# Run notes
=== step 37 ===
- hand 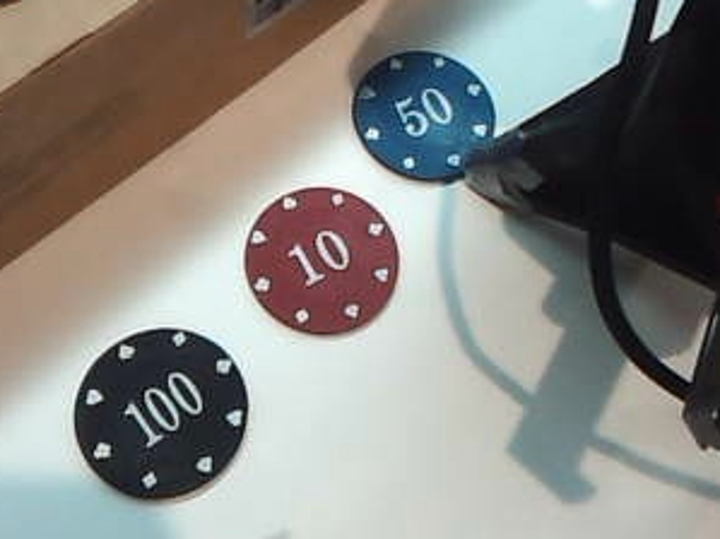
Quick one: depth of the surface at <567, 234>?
~11.2 in

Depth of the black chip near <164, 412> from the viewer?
~10.0 in

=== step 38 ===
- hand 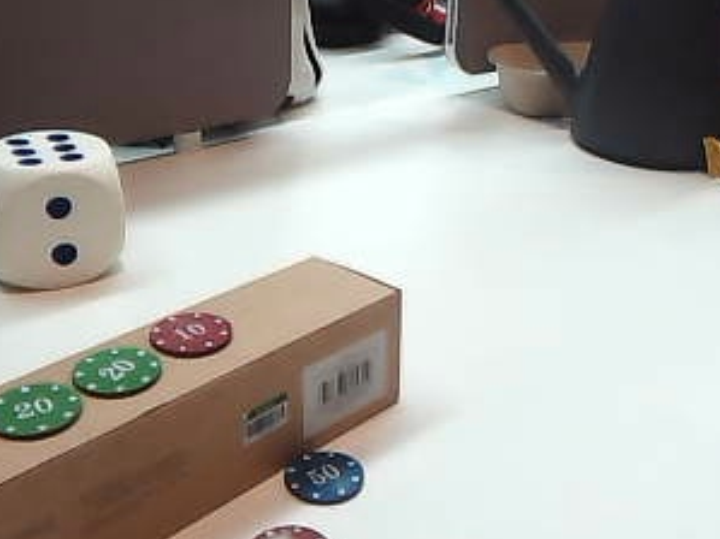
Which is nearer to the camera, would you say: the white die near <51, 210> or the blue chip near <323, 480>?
The blue chip

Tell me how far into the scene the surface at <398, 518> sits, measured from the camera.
~20.2 in

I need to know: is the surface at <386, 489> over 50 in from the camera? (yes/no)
No

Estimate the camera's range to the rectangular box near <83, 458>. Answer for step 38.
~17.7 in

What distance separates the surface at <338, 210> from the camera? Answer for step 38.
~32.8 in

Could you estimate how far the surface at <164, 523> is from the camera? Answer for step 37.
~9.7 in

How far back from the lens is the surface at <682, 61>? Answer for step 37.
~8.5 in

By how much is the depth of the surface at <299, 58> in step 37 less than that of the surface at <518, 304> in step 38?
16.3 in

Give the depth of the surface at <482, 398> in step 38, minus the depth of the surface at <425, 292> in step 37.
13.0 in

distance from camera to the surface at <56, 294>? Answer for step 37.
~10.3 in

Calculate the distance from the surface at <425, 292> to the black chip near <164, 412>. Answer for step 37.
~2.7 in

